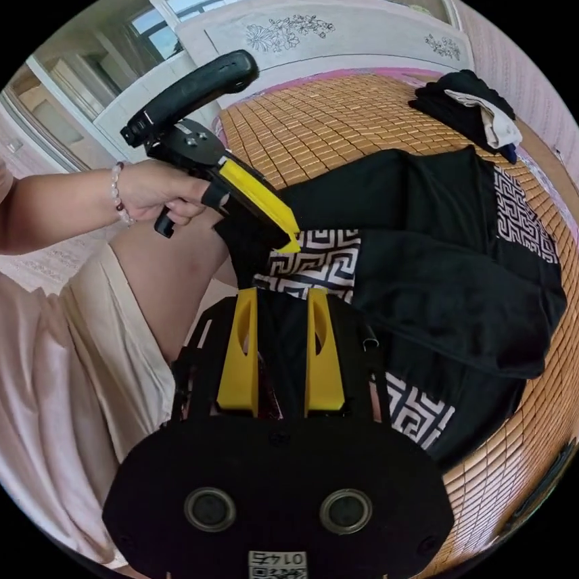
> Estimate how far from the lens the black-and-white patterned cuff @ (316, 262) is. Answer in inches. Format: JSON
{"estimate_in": 8.9}
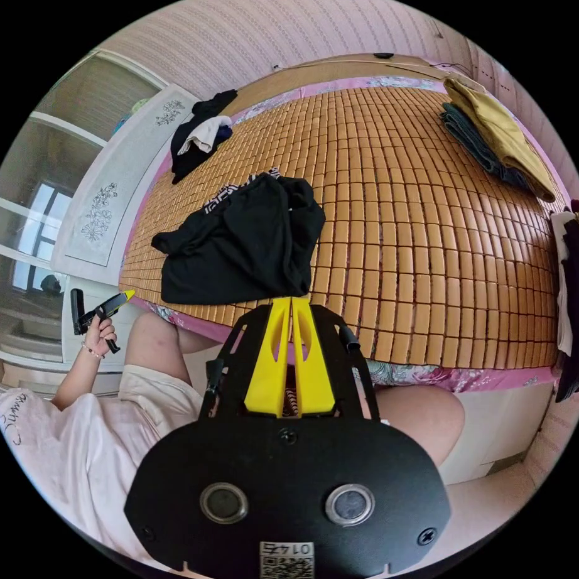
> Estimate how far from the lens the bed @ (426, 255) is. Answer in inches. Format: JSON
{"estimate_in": 8.2}
